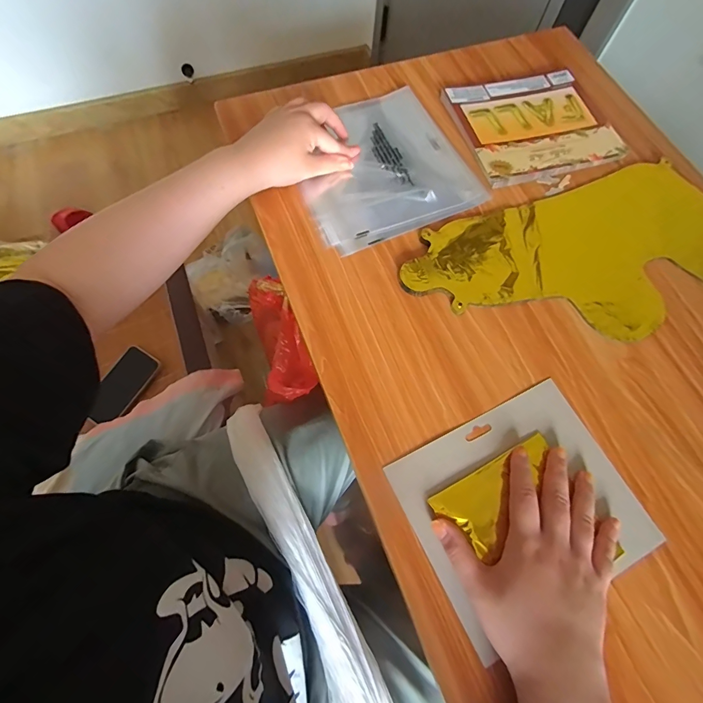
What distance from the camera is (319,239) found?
1.402ft

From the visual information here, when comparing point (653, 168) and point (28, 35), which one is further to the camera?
point (28, 35)

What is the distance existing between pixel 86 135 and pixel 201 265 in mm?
871

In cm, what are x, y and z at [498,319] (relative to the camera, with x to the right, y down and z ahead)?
(15.4, -3.3, 40.0)

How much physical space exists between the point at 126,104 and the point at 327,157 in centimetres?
149.9

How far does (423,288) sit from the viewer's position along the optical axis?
1.323ft

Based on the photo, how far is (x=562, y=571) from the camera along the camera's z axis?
28.6 centimetres

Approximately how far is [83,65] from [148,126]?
0.294 meters

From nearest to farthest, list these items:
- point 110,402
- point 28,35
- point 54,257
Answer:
1. point 54,257
2. point 110,402
3. point 28,35

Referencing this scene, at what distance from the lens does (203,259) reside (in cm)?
117.8

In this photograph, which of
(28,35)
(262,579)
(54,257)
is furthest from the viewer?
(28,35)

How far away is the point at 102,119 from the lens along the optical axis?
4.803 feet

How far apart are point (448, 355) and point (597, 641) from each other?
0.244 meters

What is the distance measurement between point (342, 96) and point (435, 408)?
441 mm

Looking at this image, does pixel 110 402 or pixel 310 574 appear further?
pixel 110 402

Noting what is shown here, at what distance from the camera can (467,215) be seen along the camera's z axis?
1.455 ft

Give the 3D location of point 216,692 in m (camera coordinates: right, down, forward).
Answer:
(-0.093, 0.235, 0.261)

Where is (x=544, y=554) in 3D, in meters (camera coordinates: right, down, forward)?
(0.148, 0.156, 0.291)

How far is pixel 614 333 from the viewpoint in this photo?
40.1 cm

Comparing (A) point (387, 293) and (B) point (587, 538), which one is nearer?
(B) point (587, 538)

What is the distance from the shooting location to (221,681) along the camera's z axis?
0.268 m

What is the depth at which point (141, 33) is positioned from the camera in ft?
4.837

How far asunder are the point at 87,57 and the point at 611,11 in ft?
5.696
